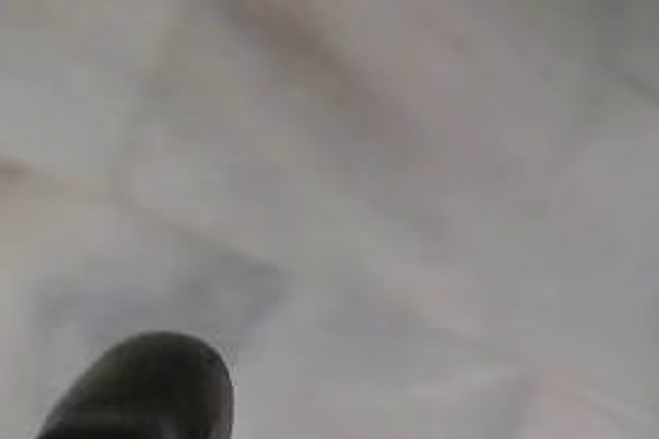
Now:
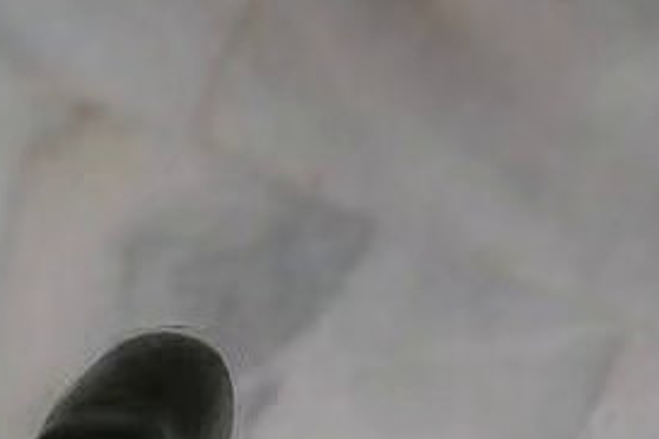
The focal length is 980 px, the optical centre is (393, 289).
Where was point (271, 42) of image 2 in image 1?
[184, 99]
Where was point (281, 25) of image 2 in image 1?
[193, 83]
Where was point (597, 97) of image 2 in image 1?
[497, 144]
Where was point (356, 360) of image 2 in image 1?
[269, 412]
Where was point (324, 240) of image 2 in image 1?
[236, 291]
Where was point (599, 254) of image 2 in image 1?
[505, 298]
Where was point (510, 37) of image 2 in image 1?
[412, 89]
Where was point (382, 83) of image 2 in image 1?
[290, 136]
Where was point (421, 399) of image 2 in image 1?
out of view
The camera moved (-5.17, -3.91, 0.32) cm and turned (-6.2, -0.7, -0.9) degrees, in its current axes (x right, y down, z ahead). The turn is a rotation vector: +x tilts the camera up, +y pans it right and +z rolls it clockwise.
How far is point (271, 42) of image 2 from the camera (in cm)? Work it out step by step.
In image 1: (184, 99)
Lens distortion: small
Corrected for the turn = (184, 99) rotated by (6.2, 0.7, 0.9) degrees = (195, -16)
Parallax in x = 195 - 271 = -76 px
Pixels from centre = 195 - 393 = -198 px
Depth = (focal length · move right - pixels from centre · move ahead) / parallax = (980 · (-5.17) - (-198) · 0.32) / (-76) = (-5066.6 - (-63.36)) / (-76) = -5003.24 / (-76) = 65.8 cm
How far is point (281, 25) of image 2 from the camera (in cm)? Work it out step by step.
In image 1: (193, 83)
Lens distortion: small
Corrected for the turn = (193, 83) rotated by (6.2, 0.7, 0.9) degrees = (204, -33)
Parallax in x = 204 - 281 = -77 px
Pixels from centre = 204 - 393 = -189 px
Depth = (focal length · move right - pixels from centre · move ahead) / parallax = (980 · (-5.17) - (-189) · 0.32) / (-77) = (-5066.6 - (-60.48)) / (-77) = -5006.12 / (-77) = 65.0 cm
